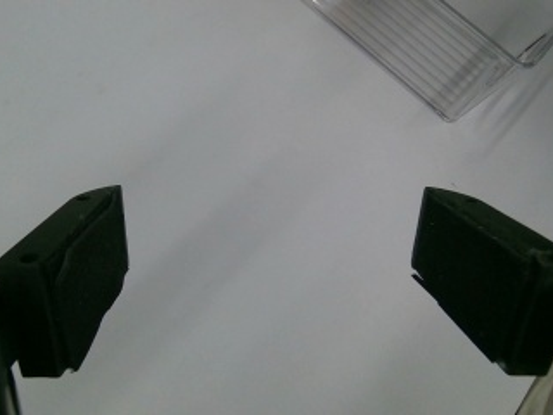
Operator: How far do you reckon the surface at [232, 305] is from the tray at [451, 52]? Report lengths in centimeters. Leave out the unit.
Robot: 29
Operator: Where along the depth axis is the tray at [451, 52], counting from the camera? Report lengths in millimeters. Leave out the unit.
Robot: 339
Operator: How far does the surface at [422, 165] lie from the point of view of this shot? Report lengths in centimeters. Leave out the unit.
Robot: 30
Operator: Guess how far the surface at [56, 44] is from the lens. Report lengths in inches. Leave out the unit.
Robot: 11
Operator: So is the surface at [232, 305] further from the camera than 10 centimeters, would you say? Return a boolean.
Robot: True
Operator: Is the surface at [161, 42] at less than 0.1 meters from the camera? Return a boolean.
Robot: False
